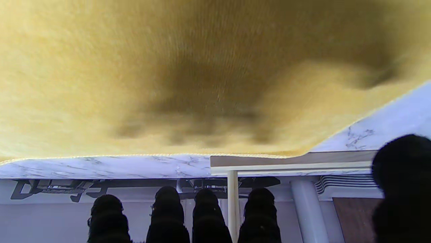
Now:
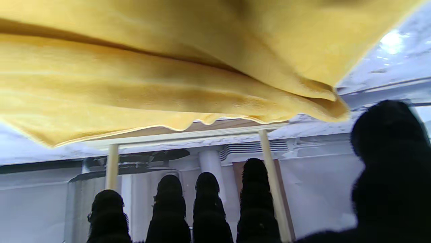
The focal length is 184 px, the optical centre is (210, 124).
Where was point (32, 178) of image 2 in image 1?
[135, 193]
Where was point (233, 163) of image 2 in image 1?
[333, 198]
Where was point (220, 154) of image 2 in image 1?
[316, 186]
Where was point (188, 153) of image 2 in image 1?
[279, 181]
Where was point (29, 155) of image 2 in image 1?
[141, 173]
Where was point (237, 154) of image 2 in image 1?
[336, 187]
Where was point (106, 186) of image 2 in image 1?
[229, 217]
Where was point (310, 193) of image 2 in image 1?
out of view
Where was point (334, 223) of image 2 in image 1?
out of view
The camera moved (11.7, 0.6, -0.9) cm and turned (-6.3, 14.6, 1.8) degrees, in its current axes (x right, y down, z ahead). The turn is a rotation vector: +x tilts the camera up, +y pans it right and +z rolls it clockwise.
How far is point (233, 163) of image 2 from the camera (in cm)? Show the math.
Match in image 1: (333, 198)
Lens distortion: small
Without the rotation = (333, 198) rotated by (6.3, -14.6, -1.8) degrees = (273, 166)
Shift in x = 273 - 233 = 40 px
Pixels from centre = 273 - 210 = 63 px
Depth = (focal length * move right - pixels from centre * move ahead) / shift = (184 * 11.7 - 63 * (-0.9)) / 40 = (2152.8 - (-56.7)) / 40 = 2209.5 / 40 = 55.2 cm
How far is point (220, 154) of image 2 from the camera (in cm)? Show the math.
Match in image 1: (316, 186)
Lens distortion: small
Without the rotation = (316, 186) rotated by (6.3, -14.6, -1.8) degrees = (260, 157)
Shift in x = 260 - 220 = 40 px
Pixels from centre = 260 - 210 = 50 px
Depth = (focal length * move right - pixels from centre * move ahead) / shift = (184 * 11.7 - 50 * (-0.9)) / 40 = (2152.8 - (-45)) / 40 = 2197.8 / 40 = 54.9 cm
